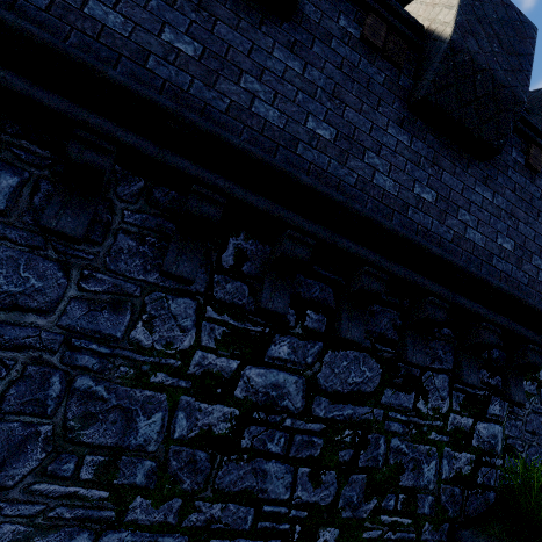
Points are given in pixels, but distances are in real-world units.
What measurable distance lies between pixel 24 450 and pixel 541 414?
11795 millimetres

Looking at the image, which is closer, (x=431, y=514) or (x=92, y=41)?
(x=92, y=41)

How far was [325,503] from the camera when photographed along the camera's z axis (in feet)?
12.5

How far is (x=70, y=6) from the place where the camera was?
3208 millimetres

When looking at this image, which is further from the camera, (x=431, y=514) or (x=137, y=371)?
(x=431, y=514)

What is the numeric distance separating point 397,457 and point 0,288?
445 cm

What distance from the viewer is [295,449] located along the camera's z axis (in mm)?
3796

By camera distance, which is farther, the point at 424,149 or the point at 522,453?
the point at 522,453

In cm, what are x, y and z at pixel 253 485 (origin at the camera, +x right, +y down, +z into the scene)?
(-17, 217, 356)

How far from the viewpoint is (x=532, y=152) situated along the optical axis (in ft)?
17.5

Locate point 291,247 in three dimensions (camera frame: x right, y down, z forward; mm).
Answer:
(218, -214, 3783)

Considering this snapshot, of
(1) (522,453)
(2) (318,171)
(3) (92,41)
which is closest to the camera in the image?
(3) (92,41)

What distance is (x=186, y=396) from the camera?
3469 mm

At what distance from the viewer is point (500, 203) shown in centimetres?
501

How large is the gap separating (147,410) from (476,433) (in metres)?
4.36

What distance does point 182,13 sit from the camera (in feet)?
11.8

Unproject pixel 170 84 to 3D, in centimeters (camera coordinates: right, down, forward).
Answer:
(-87, -160, 343)

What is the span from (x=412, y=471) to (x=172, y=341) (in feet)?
11.0

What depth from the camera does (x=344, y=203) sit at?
3899 mm

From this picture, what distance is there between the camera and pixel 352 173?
4.08 m

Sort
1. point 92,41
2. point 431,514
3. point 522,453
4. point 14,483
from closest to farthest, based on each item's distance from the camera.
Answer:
point 14,483, point 92,41, point 431,514, point 522,453

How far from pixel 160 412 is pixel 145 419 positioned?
0.45 ft

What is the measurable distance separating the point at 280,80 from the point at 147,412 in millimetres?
3447
